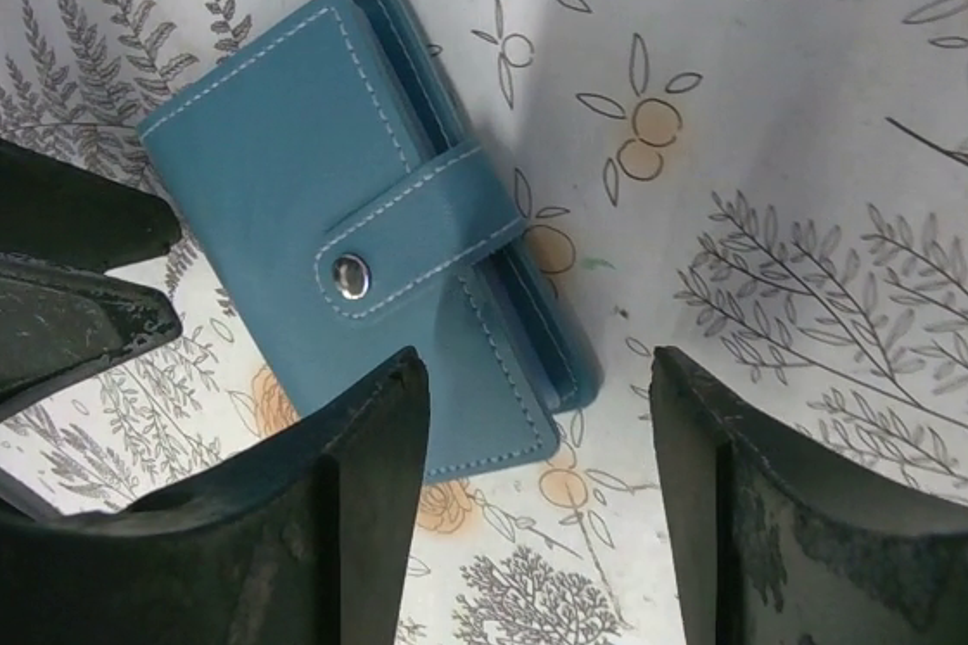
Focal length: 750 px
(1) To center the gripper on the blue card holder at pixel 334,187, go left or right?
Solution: Left
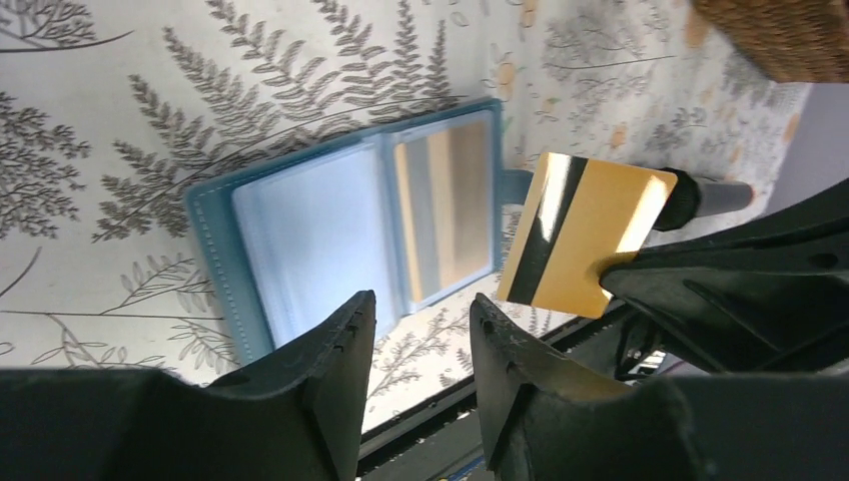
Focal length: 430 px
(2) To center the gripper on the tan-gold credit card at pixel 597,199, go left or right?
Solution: Right
